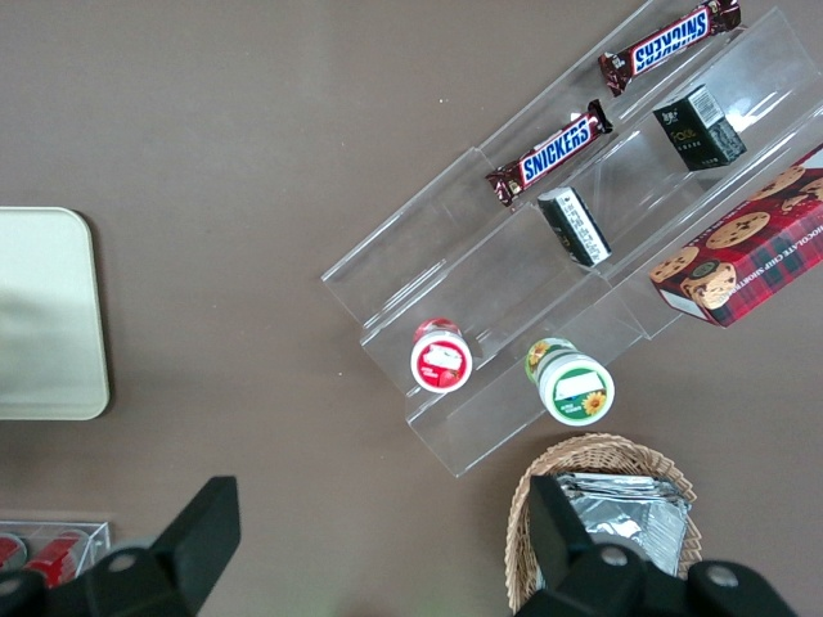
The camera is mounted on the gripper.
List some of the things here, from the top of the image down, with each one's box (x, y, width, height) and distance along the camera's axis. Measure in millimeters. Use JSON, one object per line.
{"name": "clear plastic bin", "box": [323, 0, 419, 325], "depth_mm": 582}
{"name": "chocolate bar", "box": [486, 99, 126, 107], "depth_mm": 514}
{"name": "chocolate bar", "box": [538, 188, 73, 79], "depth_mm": 426}
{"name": "white lidded green jar", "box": [525, 338, 90, 89], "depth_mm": 369}
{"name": "wicker basket", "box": [505, 433, 196, 179], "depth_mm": 624}
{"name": "silver foil packet", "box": [556, 473, 135, 103], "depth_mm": 578}

